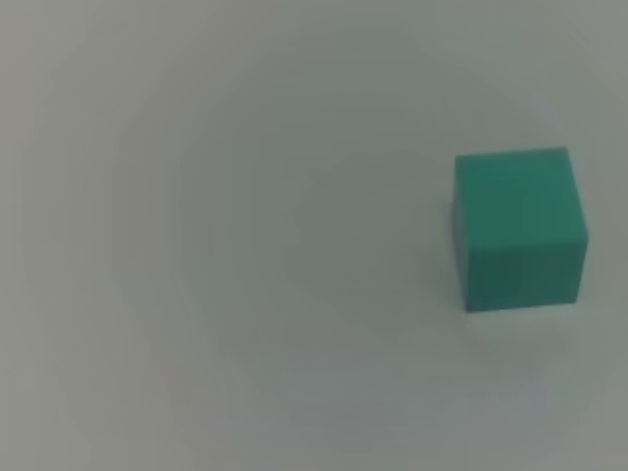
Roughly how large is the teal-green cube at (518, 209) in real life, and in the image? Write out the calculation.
Physical size ≈ 5.5 cm
Endpoints: (514, 153), (527, 306)
Apparent size = √((527 - 514)² + (306 - 153)²) = 154 px
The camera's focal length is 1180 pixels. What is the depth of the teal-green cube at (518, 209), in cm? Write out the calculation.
Depth = focal length · physical size / apparent size = 1180 · 5.5 / 154 = 42.1 cm
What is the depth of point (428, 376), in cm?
41.0
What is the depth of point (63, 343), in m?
0.418
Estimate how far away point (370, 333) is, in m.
0.420
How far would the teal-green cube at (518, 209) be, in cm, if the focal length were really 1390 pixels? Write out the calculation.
Depth = focal length · physical size / apparent size = 1390 · 5.5 / 154 = 49.6 cm
